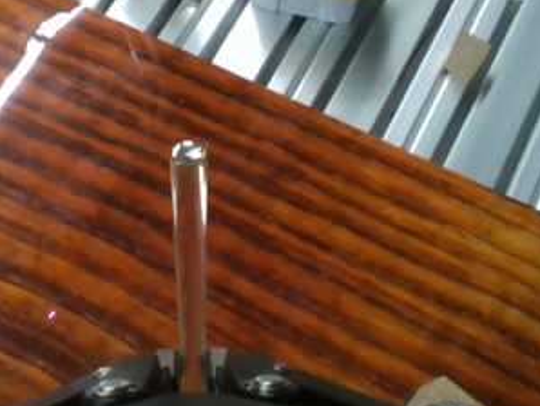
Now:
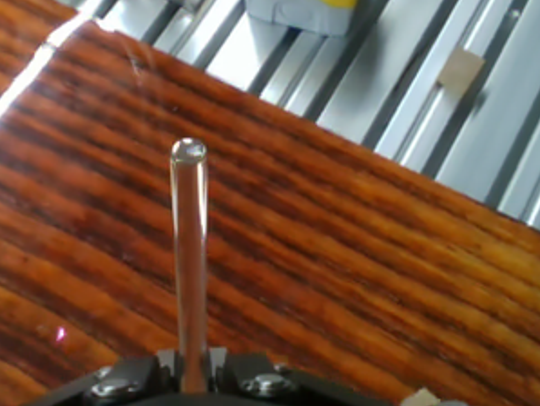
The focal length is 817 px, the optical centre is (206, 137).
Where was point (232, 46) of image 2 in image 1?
[237, 36]
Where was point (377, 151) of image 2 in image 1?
[386, 139]
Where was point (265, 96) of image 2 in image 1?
[272, 87]
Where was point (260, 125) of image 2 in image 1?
[268, 116]
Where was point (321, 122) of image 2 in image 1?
[329, 111]
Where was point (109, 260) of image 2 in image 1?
[123, 255]
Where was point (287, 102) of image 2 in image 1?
[294, 92]
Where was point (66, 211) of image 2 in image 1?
[77, 207]
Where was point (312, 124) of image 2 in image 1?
[320, 113]
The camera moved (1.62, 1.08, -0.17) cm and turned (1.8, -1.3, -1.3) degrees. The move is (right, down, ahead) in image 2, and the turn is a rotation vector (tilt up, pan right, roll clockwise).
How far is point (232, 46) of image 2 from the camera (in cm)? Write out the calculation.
Match in image 1: (237, 36)
Lens distortion: small
Without the rotation = (237, 36) rotated by (-1.8, 1.3, 1.3) degrees = (257, 63)
Parallax in x = 257 - 232 = 25 px
Pixels from centre = 257 - 206 = 51 px
Depth = (focal length * move right - pixels from centre * move ahead) / parallax = (817 * 1.62 - 51 * (-0.17)) / 25 = (1323.54 - (-8.67)) / 25 = 1332.21 / 25 = 53.3 cm
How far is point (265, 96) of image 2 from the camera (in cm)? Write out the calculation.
Match in image 1: (272, 87)
Lens distortion: small
Without the rotation = (272, 87) rotated by (-1.8, 1.3, 1.3) degrees = (291, 114)
Parallax in x = 291 - 265 = 26 px
Pixels from centre = 291 - 206 = 85 px
Depth = (focal length * move right - pixels from centre * move ahead) / parallax = (817 * 1.62 - 85 * (-0.17)) / 26 = (1323.54 - (-14.45)) / 26 = 1337.99 / 26 = 51.5 cm
